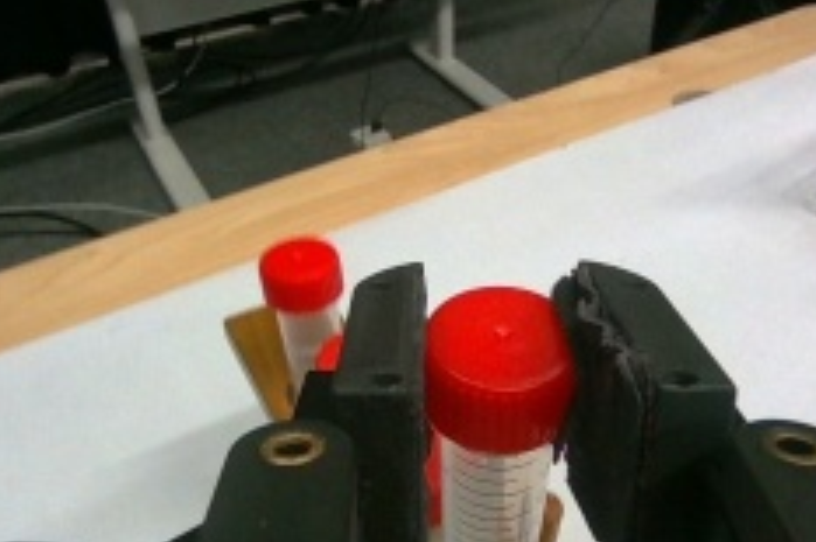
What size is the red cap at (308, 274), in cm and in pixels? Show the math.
Real size ≈ 2.0 cm
Endpoints: (260, 274), (341, 274)
Size in pixels = 341 - 260 = 81 px
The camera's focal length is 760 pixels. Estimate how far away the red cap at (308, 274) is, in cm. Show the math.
Depth = focal length × real size / size in pixels = 760 × 2.0 / 81 = 18.8 cm
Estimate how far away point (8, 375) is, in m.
0.35
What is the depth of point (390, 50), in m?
2.07
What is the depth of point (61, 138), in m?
1.78
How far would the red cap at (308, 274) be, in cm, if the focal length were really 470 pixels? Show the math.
Depth = focal length × real size / size in pixels = 470 × 2.0 / 81 = 11.6 cm
